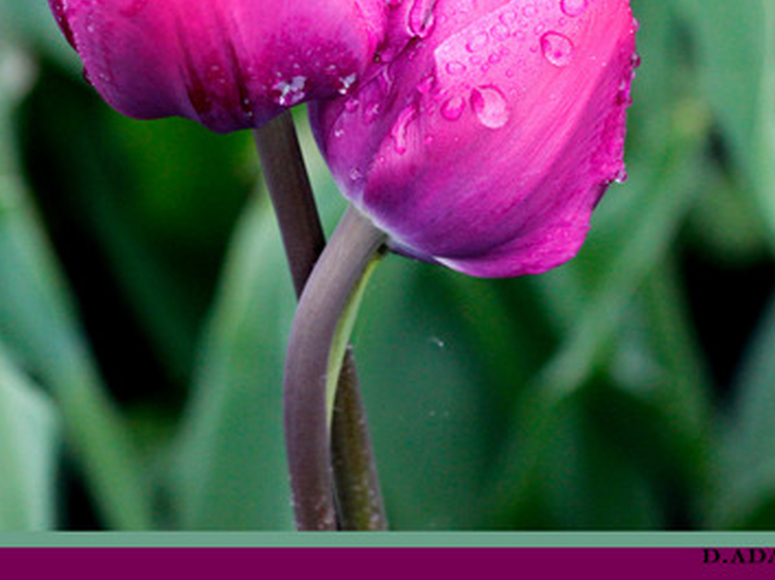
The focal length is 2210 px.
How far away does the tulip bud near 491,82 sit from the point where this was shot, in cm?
34.2

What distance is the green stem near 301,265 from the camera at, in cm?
36.3

